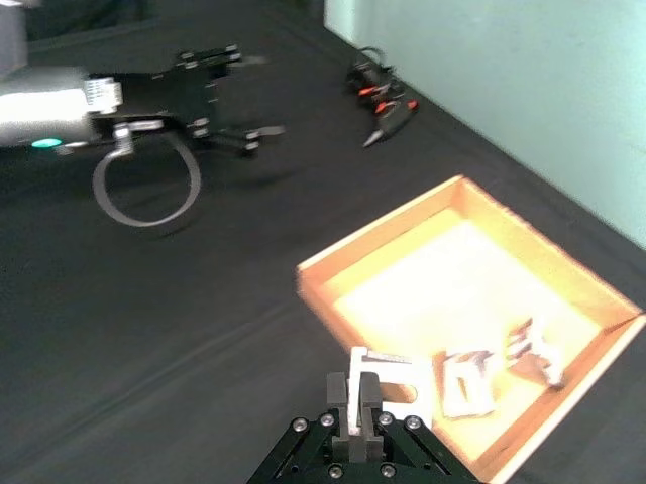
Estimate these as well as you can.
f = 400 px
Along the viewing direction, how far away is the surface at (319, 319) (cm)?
about 33.6 cm
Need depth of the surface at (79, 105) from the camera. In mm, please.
about 290 mm
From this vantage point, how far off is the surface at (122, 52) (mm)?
about 586 mm
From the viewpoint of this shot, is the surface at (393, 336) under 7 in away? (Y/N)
N
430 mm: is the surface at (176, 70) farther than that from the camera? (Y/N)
N
